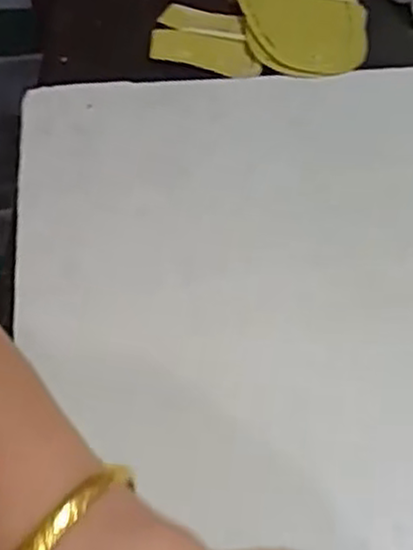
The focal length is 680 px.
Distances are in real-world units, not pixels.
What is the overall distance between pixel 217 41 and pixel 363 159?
0.155 m

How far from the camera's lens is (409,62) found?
1.745 feet

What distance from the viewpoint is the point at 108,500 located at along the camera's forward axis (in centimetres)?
21.0

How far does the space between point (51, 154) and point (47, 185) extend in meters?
0.033

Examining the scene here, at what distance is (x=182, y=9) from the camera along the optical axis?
1.843 ft

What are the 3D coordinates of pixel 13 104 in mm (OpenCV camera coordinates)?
(-370, -327, 1379)

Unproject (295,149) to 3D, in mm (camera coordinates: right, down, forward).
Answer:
(63, -87, 477)

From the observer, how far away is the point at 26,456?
0.726 feet

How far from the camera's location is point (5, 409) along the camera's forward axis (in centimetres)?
23.5

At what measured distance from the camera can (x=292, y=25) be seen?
0.564 meters

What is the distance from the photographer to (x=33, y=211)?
40.5 centimetres

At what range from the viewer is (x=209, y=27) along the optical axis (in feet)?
1.794

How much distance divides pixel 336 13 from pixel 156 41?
0.154 metres

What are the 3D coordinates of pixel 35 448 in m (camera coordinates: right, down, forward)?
(-0.056, 0.057, 0.224)

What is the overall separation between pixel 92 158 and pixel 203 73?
0.120 m

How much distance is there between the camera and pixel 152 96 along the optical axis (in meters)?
0.500
